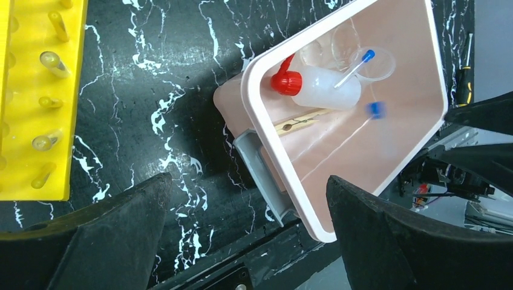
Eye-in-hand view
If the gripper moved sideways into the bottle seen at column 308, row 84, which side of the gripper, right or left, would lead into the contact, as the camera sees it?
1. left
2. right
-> 2.
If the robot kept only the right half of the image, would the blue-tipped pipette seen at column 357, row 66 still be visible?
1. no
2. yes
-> 2.
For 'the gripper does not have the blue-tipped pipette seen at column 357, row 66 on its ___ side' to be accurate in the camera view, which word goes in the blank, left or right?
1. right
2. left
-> 2.
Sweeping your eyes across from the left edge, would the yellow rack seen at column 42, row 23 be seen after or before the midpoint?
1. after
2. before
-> 2.
